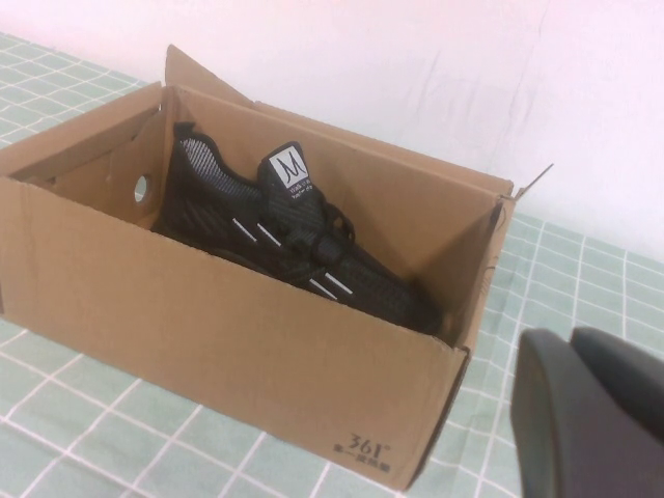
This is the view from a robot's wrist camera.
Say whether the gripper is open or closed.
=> Can't tell; only part of it may be visible
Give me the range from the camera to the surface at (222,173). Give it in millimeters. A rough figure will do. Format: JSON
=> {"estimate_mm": 537}
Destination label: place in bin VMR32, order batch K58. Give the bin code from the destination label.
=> VMR32
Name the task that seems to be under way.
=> Possibly packing or unpacking a shoe
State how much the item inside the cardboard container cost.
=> The photo can't show what it cost.
